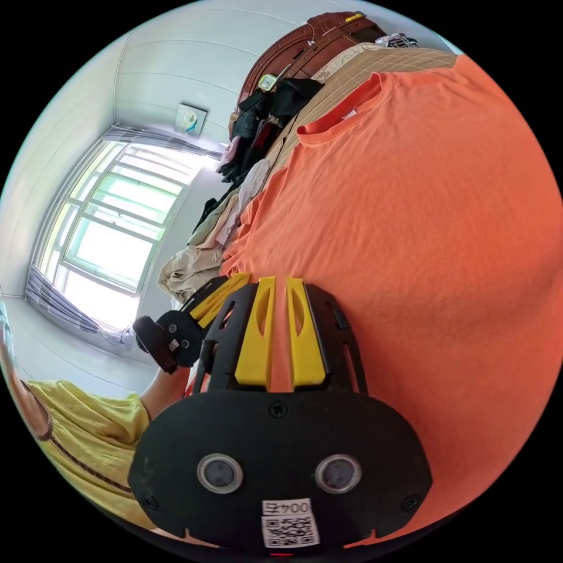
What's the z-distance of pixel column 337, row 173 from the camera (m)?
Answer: 0.187 metres, roughly.
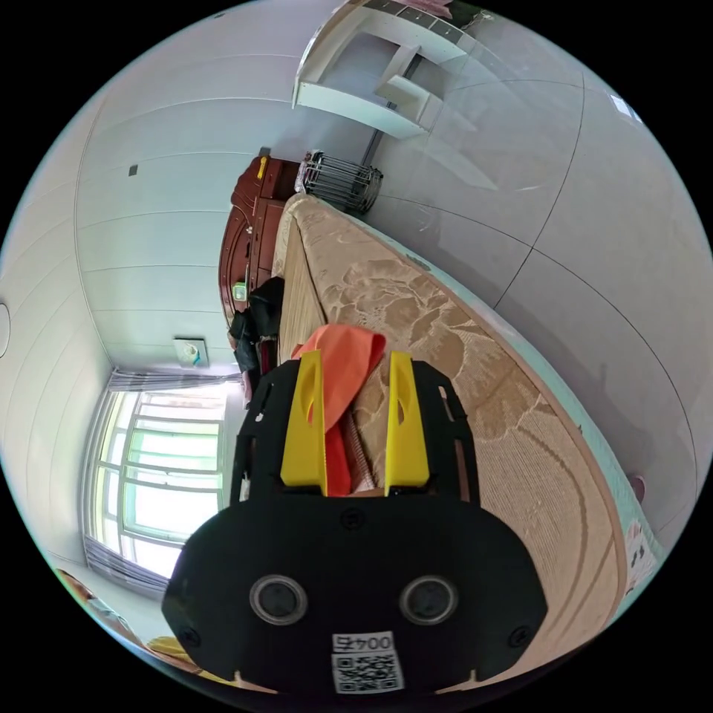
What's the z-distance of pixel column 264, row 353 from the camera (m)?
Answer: 1.834 metres, roughly.
